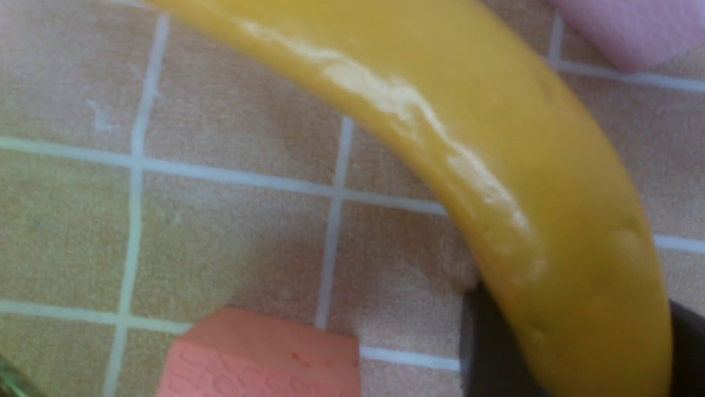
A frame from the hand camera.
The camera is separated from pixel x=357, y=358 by 11.5 centimeters.
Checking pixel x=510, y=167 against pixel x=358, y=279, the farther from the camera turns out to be pixel x=358, y=279.
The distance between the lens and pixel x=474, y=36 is 7.8 centimeters.
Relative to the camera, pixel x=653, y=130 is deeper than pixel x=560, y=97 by 5.0 centimeters.
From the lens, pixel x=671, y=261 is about 12.8 centimeters away.
